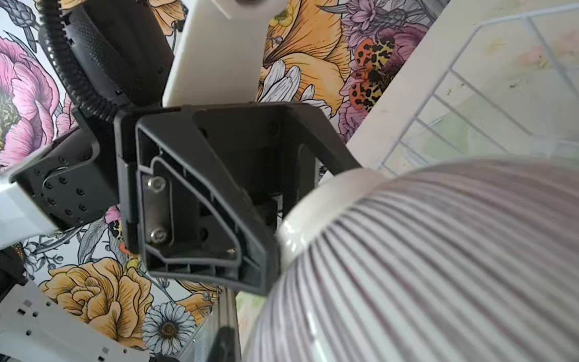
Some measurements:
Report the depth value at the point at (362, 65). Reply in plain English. The camera is separated from the point at (362, 65) by 0.724 m.
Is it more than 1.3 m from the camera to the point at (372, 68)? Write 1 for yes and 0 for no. 0
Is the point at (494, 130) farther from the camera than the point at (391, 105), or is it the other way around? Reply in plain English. Of the point at (494, 130) and the point at (391, 105), the one sitting further away is the point at (391, 105).
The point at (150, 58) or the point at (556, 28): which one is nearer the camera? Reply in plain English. From the camera's viewpoint, the closer of the point at (150, 58) and the point at (556, 28) is the point at (150, 58).
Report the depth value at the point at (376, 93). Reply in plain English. Along the camera's viewing axis, the point at (376, 93) is 0.750 m out.
